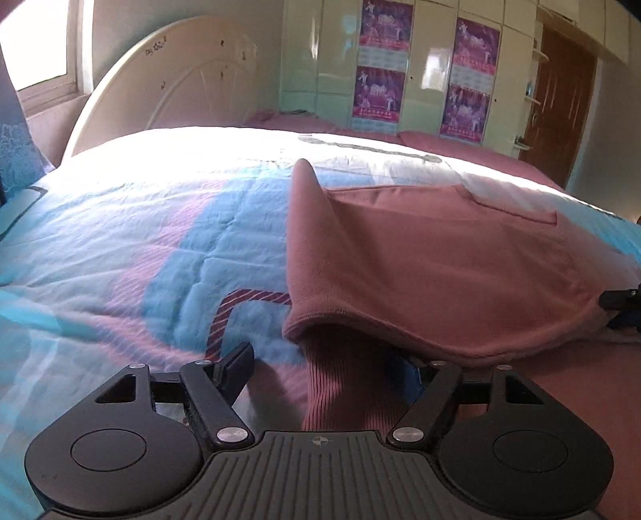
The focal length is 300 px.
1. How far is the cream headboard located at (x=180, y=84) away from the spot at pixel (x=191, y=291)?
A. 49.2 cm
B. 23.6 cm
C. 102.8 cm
C
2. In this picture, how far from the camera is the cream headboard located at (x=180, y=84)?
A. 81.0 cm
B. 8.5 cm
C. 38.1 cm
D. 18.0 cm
A
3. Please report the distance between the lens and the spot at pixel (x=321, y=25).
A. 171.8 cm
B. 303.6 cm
A
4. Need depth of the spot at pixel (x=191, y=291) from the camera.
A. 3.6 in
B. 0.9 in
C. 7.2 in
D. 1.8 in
C
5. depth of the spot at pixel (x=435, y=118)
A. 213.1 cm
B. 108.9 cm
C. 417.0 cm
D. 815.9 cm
A
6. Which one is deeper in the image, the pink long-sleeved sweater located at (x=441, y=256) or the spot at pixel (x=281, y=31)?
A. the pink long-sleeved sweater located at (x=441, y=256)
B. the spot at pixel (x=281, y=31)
B
